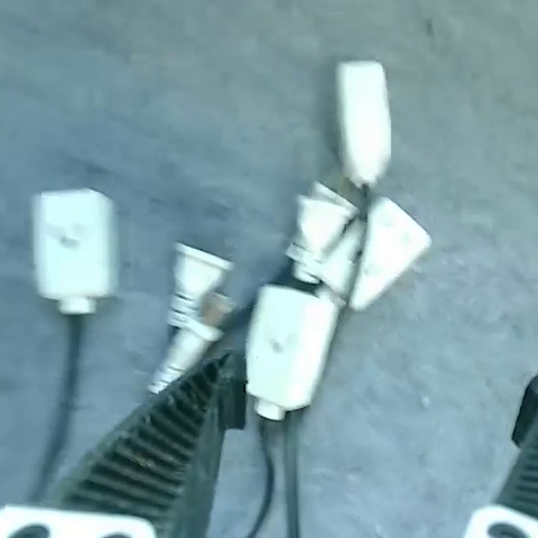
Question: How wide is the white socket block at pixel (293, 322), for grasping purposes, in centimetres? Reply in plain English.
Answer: The span of the white socket block at pixel (293, 322) from edge to edge is 3.5 centimetres.

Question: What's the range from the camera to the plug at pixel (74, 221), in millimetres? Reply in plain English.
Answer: Looking through the camera, the plug at pixel (74, 221) is about 232 millimetres away.

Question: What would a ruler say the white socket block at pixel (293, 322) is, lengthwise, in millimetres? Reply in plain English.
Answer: The actual length of the white socket block at pixel (293, 322) is close to 57 millimetres.

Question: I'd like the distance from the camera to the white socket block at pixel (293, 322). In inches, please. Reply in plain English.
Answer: The z-distance from the camera to the white socket block at pixel (293, 322) is 8.5 inches.

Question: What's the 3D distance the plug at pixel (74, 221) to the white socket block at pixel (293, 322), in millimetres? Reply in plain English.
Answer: The plug at pixel (74, 221) and the white socket block at pixel (293, 322) sit about 110 millimetres from each other.

